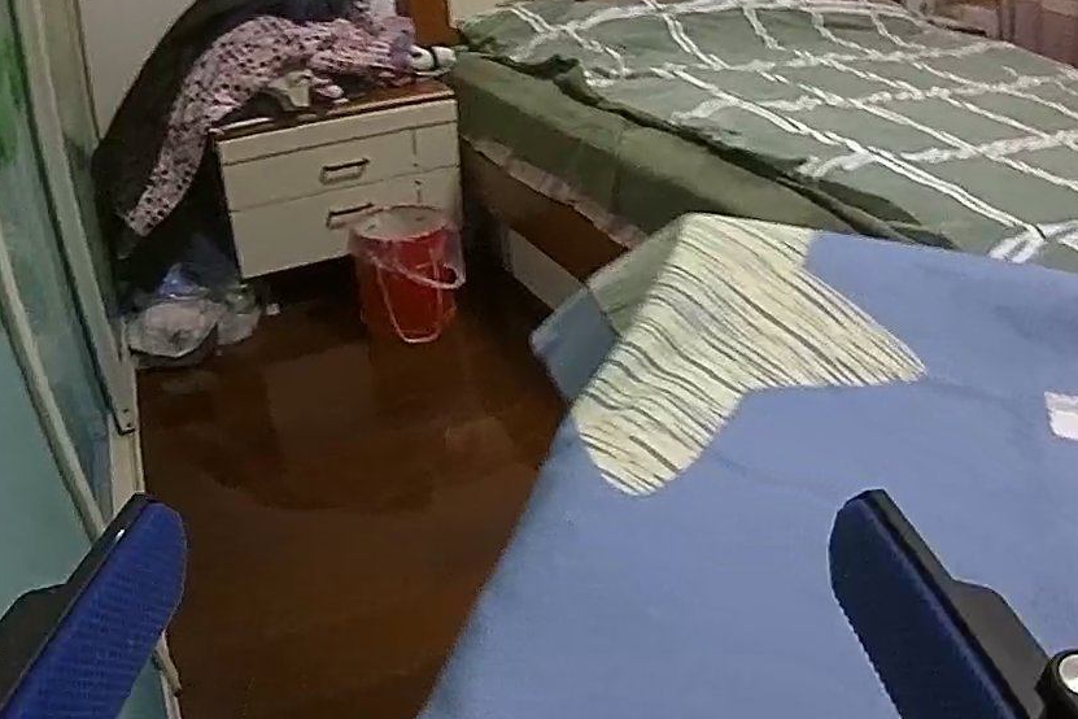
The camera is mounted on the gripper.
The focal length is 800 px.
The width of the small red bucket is 0.8 feet.
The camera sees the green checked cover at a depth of 4.1 feet.
